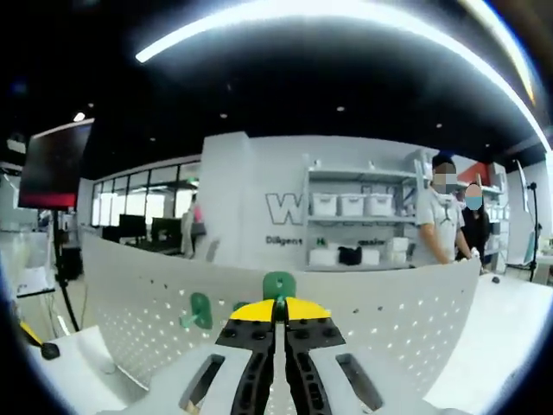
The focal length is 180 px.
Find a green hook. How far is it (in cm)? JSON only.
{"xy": [278, 284], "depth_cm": 12.3}
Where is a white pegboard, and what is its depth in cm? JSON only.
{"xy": [389, 316], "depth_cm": 13.6}
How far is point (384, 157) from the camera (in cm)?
247.4
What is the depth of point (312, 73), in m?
1.60
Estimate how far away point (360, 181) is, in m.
2.39
